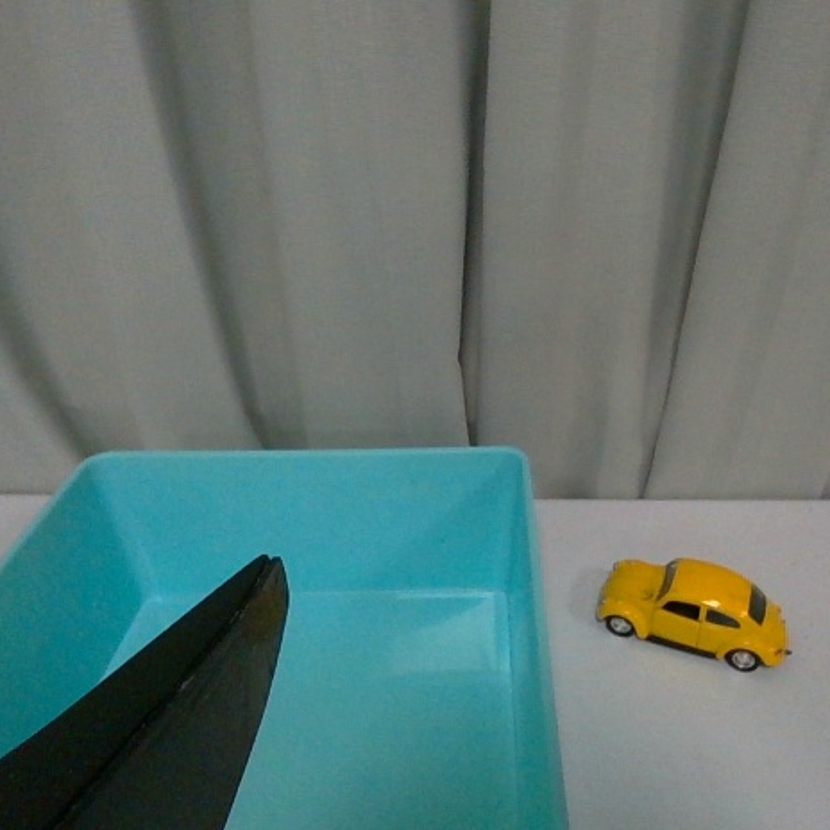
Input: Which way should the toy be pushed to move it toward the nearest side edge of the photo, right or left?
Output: Right
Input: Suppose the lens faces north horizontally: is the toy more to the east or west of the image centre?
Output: East
